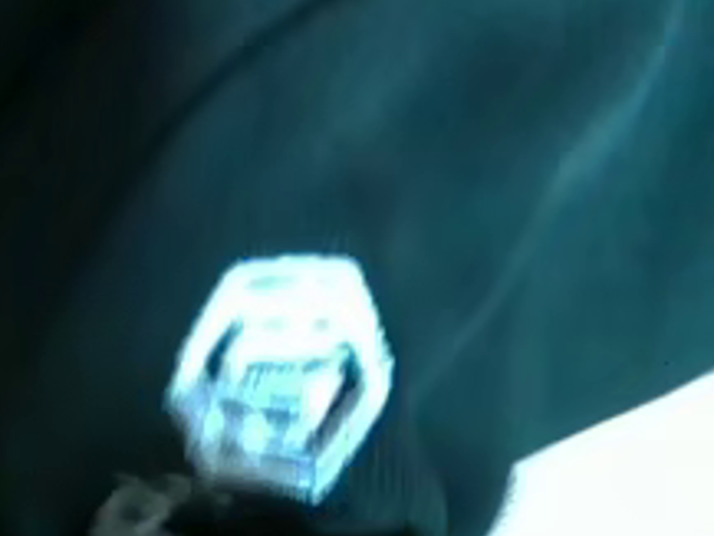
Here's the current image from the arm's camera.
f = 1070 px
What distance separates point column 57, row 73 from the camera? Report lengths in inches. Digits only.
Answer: 6.2
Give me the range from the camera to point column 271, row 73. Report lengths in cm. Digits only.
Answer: 15.8
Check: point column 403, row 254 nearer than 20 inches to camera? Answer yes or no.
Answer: yes
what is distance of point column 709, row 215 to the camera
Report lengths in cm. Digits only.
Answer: 20.1
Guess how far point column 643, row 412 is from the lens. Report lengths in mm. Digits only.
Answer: 226
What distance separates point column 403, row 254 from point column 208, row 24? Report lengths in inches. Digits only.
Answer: 2.0
